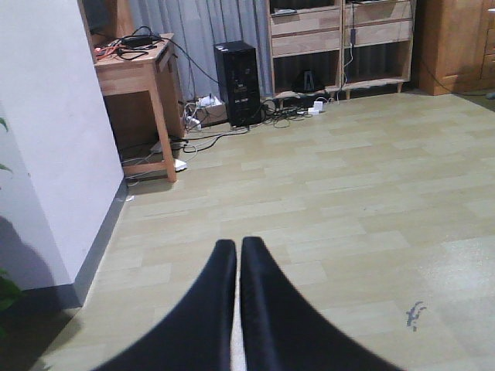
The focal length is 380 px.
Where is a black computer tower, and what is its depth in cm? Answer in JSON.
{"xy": [236, 81], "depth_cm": 287.6}
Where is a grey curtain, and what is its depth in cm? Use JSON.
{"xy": [200, 24], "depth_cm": 335.8}
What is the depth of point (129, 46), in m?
2.285
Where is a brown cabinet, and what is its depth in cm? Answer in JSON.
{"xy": [456, 42], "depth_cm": 302.7}
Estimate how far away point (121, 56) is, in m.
2.075
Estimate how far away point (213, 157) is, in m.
2.544
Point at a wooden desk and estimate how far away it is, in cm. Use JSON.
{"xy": [135, 73], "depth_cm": 200.3}
